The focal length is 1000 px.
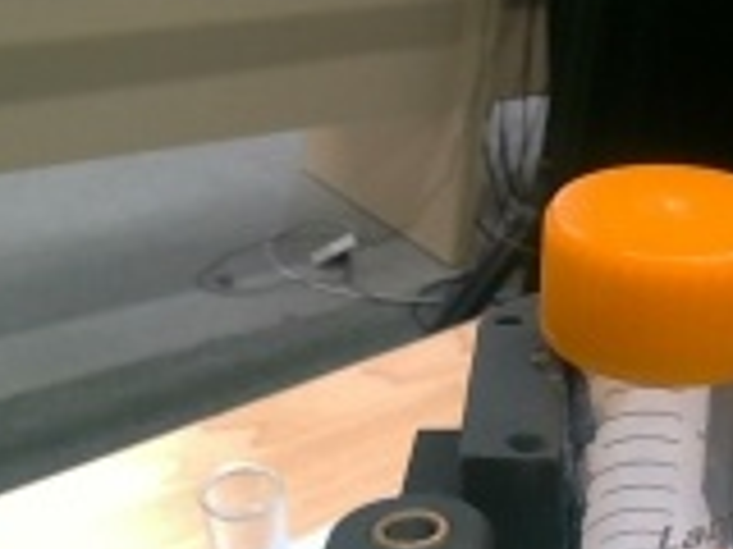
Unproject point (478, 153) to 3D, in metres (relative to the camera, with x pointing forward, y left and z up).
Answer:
(1.843, -0.210, 0.221)

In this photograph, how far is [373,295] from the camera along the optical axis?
1896 mm

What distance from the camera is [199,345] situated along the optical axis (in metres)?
1.745

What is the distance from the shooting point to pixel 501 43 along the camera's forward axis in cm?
176.8

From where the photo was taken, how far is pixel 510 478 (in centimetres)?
7.8

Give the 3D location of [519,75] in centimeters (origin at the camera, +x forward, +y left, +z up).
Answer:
(179.1, -27.7, 35.4)

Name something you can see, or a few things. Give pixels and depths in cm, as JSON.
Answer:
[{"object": "orange screw cap", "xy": [666, 276], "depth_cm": 8.3}]

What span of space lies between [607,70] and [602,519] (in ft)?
4.446

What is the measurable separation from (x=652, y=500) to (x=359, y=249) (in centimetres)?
197.2

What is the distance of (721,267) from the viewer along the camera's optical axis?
8.2 centimetres

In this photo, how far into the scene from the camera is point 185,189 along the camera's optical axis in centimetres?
229.2

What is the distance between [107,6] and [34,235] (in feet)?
2.430

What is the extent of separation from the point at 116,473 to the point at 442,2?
1449 millimetres

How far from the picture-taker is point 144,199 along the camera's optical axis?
2.251 m

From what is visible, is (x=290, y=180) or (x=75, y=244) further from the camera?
(x=290, y=180)

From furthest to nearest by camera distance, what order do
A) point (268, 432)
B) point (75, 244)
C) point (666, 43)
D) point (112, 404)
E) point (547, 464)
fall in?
point (75, 244) > point (112, 404) > point (666, 43) > point (268, 432) > point (547, 464)

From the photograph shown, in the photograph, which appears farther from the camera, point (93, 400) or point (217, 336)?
point (217, 336)

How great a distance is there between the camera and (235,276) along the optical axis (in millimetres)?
1953
